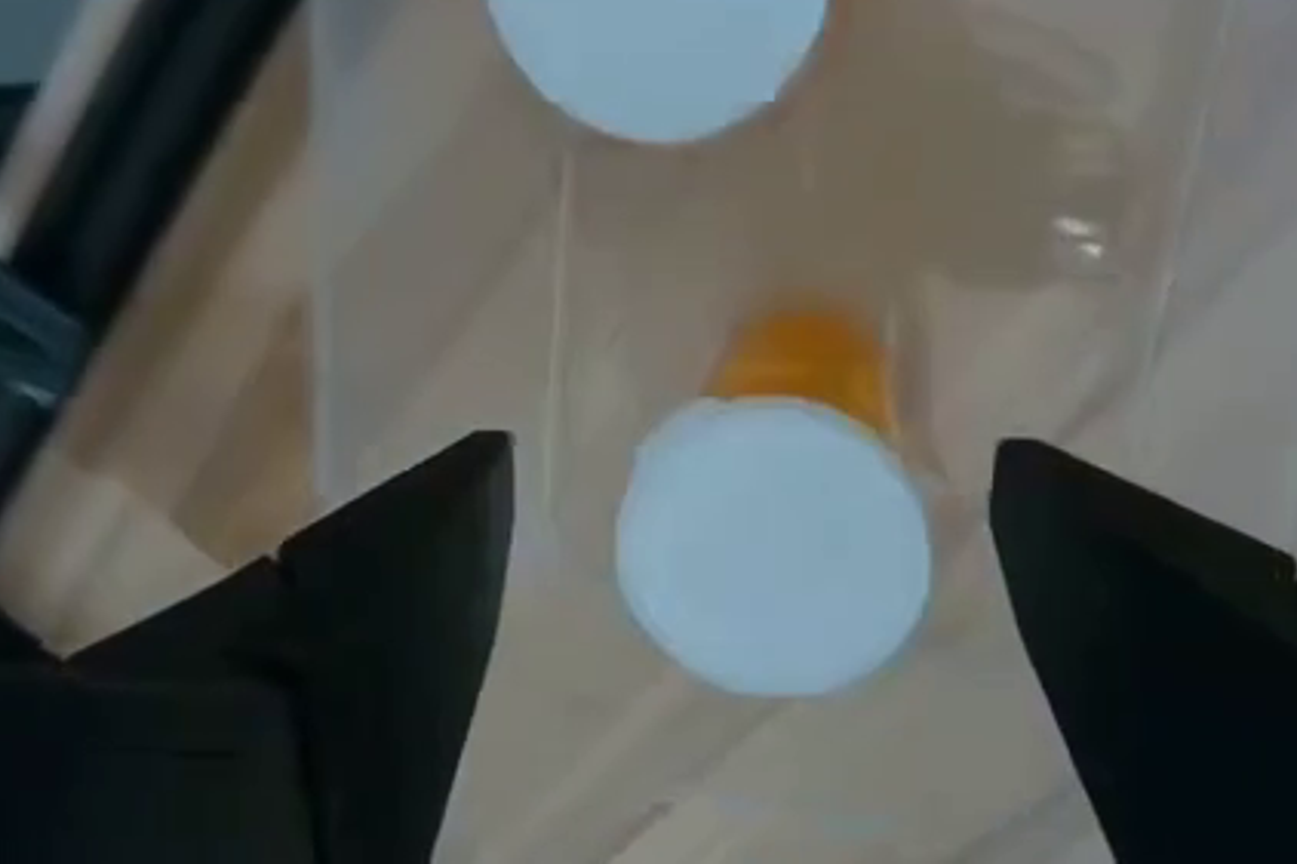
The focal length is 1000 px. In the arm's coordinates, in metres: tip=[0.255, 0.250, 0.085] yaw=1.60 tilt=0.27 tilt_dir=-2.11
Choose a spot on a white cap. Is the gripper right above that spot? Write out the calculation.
White cap: pixel (769, 527)
Where the gripper would land: (803, 421)
Offset right in the picture ≈ -0.004 m
Offset up in the picture ≈ -0.016 m
Picture right, in the arm's axes = (cos(yaw), sin(yaw)) = (cos(1.60), sin(1.60)) = (-0.029, 1.000)
Picture up, in the arm's axes = (-sin(yaw), cos(yaw)) = (-1.000, -0.029)
Move = offset right × picture right + offset up × picture up = -0.004 × (-0.029, 1.000) + (-0.016) × (-1.000, -0.029) = (0.016, -0.004) m
Goal = tip + move = (0.255, 0.250) + (0.016, -0.004) = (0.271, 0.246) m
Length of the move = √(0.016² + (-0.004)²) = 0.016 m
Lined up (within 0.02 m)? 0.016 < 0.02, so yes
